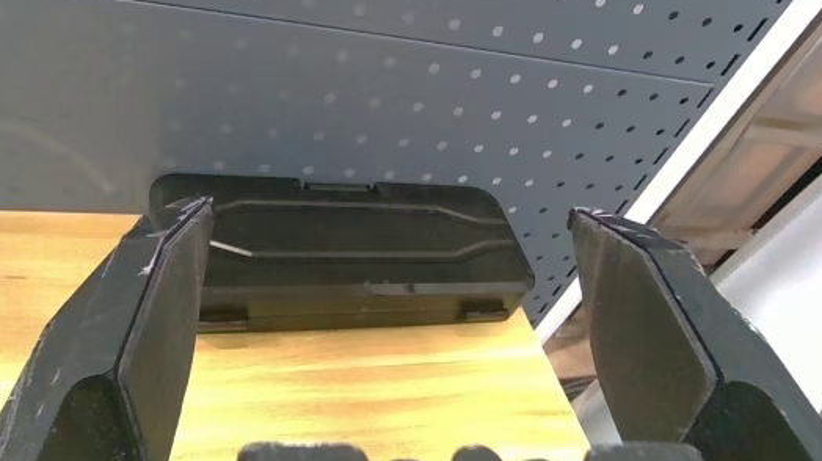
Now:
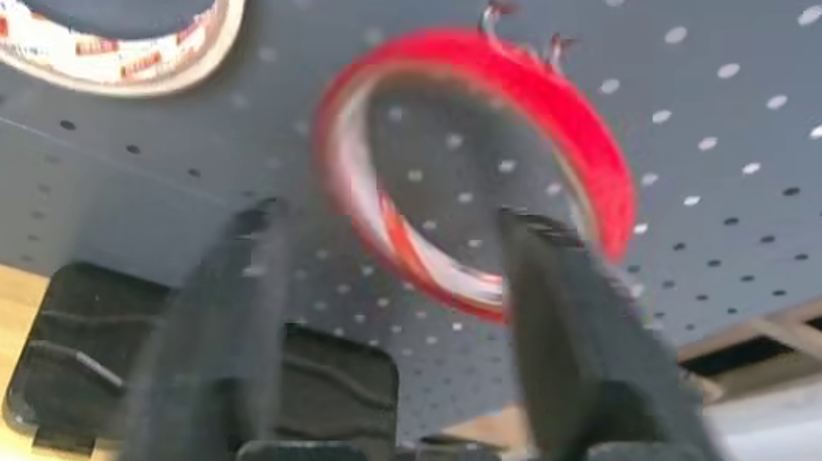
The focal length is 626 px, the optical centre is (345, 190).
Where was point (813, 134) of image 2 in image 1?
out of view
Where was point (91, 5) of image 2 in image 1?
out of view
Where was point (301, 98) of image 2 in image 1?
out of view
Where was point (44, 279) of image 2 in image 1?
[141, 216]
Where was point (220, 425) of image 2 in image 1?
on the gripper
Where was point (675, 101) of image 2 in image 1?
out of view
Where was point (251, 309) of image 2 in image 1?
on the gripper
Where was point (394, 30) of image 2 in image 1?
out of view
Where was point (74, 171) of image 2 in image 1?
[149, 40]
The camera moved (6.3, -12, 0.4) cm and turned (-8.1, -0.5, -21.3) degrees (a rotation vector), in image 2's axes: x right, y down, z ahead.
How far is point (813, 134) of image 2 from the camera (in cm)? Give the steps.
Same point in image 1: out of view, so can't triangulate
Estimated depth: about 21.9 cm
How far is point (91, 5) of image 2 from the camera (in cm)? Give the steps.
Same point in image 1: out of view, so can't triangulate
Estimated depth: about 18.1 cm
